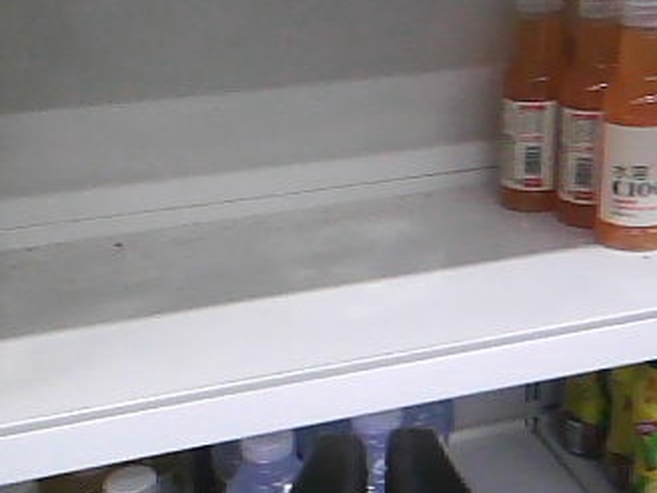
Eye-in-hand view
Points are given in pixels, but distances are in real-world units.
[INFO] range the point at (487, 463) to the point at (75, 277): 47.6 cm
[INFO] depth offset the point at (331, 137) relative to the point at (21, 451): 33.7 cm
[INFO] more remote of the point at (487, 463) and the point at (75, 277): the point at (487, 463)
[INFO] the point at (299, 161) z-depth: 92.8 cm
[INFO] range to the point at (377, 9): 89.7 cm
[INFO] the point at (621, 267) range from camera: 76.0 cm
